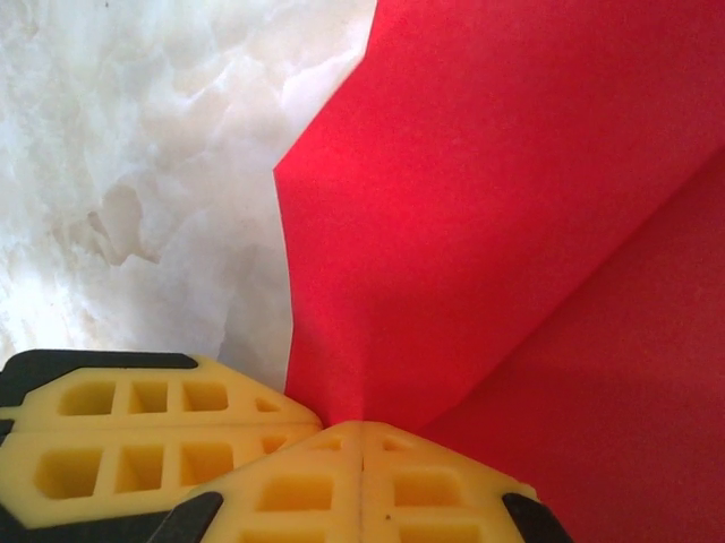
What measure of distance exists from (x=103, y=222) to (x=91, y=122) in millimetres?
33

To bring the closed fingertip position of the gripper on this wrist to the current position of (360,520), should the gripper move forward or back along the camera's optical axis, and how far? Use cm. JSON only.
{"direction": "back", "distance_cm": 3.6}

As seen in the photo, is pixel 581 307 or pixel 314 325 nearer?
pixel 581 307

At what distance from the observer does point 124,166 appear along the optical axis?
14.0 cm

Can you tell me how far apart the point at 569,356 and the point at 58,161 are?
0.185 meters

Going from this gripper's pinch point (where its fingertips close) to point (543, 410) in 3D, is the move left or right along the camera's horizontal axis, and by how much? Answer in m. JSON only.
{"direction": "right", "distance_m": 0.029}

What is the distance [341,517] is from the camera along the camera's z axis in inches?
2.29

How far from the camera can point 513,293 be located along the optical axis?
71 mm

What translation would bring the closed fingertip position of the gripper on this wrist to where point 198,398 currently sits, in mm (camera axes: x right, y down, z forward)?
(-40, -6, 12)

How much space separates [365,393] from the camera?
0.308 feet

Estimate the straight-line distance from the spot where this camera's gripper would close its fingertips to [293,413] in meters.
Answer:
0.020

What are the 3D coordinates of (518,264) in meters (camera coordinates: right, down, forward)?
(0.024, -0.002, 0.069)

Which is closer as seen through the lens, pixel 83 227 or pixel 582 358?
pixel 582 358

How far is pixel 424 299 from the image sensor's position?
8.1cm

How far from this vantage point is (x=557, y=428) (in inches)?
2.86

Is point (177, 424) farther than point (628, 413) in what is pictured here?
Yes

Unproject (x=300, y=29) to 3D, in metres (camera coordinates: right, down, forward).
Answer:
(-0.013, -0.050, 0.089)

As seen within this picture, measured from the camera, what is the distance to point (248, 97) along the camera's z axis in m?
0.101

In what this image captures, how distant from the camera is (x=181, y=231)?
129 mm

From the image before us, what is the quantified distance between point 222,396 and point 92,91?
4.27 inches

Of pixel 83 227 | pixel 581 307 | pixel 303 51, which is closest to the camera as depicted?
pixel 581 307

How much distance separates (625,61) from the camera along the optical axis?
0.180 feet

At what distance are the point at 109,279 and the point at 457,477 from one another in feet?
0.482

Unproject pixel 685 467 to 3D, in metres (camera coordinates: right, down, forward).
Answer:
(0.046, 0.028, 0.063)

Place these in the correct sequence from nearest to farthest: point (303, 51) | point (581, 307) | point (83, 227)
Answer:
1. point (581, 307)
2. point (303, 51)
3. point (83, 227)
